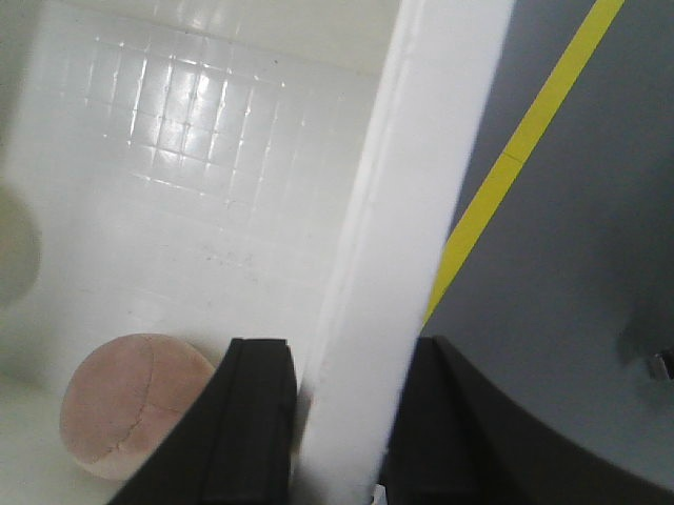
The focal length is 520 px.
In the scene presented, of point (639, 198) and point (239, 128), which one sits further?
point (639, 198)

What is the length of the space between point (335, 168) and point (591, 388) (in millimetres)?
1025

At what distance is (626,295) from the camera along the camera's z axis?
3.623ft

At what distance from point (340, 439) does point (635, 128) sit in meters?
1.263

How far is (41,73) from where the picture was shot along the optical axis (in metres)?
0.343

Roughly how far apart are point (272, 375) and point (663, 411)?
4.032ft

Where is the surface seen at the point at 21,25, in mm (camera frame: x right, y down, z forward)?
(-206, -138, 344)

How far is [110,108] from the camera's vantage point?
328 millimetres

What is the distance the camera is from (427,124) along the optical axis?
8.3 centimetres

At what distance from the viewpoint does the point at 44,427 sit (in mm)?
308

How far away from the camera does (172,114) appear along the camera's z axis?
1.054 ft

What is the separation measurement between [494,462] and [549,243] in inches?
45.17

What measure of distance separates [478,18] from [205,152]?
25.9cm

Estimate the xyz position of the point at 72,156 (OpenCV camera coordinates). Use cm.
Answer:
(-17.0, -5.1, 33.7)

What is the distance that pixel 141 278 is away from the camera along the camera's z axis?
32.7 centimetres

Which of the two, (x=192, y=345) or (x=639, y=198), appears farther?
(x=639, y=198)

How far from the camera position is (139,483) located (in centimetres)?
7.0

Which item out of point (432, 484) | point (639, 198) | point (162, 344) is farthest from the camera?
point (639, 198)

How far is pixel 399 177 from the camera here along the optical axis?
0.083m

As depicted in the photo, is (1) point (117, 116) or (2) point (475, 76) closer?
(2) point (475, 76)

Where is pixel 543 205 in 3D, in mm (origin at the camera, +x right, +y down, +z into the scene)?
(454, -65, 1145)

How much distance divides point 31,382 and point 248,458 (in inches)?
13.21

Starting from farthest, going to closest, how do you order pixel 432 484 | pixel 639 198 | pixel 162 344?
1. pixel 639 198
2. pixel 162 344
3. pixel 432 484
